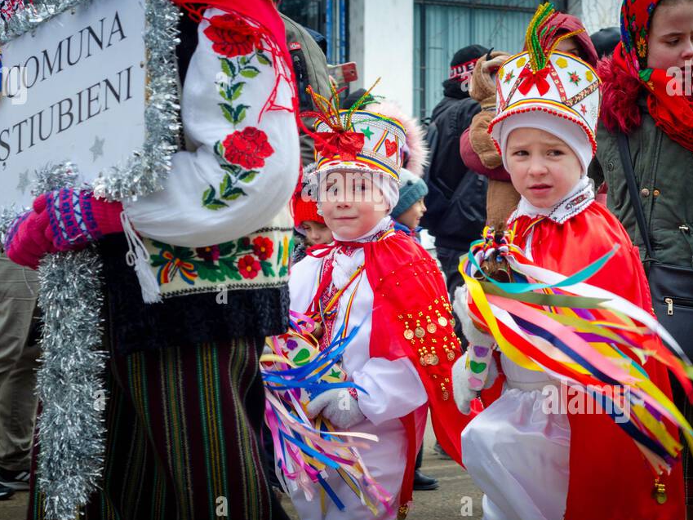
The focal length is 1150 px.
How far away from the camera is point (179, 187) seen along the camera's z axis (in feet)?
8.49

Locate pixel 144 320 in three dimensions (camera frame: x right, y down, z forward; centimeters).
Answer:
(-47, 14, 265)

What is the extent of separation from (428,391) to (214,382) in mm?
1471

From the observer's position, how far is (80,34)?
2815 mm

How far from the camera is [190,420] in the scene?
8.71 feet

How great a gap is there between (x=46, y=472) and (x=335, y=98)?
2162mm

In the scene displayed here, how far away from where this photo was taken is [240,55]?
2630 mm

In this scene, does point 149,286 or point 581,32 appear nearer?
point 149,286

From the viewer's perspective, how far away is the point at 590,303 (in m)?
3.07

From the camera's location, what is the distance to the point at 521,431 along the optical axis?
11.0 ft

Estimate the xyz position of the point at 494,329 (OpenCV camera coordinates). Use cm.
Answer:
(40, 19, 314)

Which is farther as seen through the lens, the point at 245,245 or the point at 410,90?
the point at 410,90

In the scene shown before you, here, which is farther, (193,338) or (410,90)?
(410,90)

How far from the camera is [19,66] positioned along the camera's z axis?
296 cm

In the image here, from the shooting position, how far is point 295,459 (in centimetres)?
383

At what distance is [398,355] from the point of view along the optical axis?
3994mm

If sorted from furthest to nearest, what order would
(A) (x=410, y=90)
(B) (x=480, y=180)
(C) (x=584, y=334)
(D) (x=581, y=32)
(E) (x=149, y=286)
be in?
(A) (x=410, y=90) → (B) (x=480, y=180) → (D) (x=581, y=32) → (C) (x=584, y=334) → (E) (x=149, y=286)

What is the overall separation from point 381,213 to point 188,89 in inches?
70.0

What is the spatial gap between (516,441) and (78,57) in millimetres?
1632

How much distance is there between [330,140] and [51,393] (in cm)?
191

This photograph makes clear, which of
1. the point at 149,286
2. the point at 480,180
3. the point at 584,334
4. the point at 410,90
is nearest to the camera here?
the point at 149,286

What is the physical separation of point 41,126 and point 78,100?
15 centimetres

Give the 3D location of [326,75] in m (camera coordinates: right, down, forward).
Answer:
(-0.09, -0.85, 5.23)
